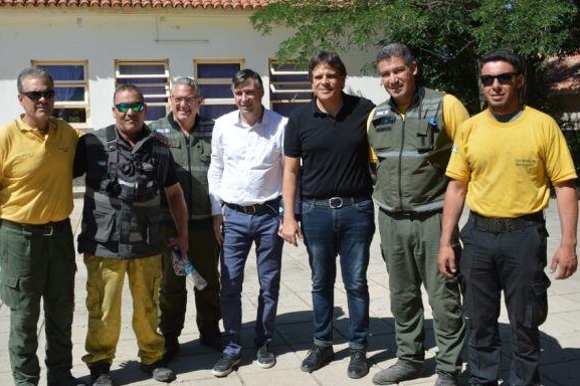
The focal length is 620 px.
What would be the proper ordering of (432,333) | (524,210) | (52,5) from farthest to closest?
(52,5) > (432,333) > (524,210)

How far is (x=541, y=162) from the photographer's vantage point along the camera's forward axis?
3121mm

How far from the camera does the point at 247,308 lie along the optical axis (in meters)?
5.42

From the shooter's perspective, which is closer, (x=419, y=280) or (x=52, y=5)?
(x=419, y=280)

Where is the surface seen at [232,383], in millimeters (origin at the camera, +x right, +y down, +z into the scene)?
(-349, 1152, 3768)

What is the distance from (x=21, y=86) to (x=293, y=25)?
9.13 m

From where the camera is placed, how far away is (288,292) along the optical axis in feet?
19.4

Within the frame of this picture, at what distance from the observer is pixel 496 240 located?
3.23 metres

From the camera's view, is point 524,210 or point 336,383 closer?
point 524,210

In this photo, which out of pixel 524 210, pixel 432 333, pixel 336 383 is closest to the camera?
pixel 524 210

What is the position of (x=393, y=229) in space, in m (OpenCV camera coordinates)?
(0.60, 0.21, 3.63)

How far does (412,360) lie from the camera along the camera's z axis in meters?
3.76

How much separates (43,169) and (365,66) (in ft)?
38.8

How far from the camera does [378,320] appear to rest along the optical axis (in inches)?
197

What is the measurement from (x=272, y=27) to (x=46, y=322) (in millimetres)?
11603

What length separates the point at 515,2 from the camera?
10289 mm

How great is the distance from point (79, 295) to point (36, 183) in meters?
2.85

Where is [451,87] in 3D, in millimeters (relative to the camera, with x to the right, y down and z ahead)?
(4016, -2619, 15624)

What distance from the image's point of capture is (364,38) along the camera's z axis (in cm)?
1086

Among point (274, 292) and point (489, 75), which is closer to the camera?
point (489, 75)

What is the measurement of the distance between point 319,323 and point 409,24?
7.82 m

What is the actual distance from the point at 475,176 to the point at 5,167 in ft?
8.19

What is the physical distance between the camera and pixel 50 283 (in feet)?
11.4
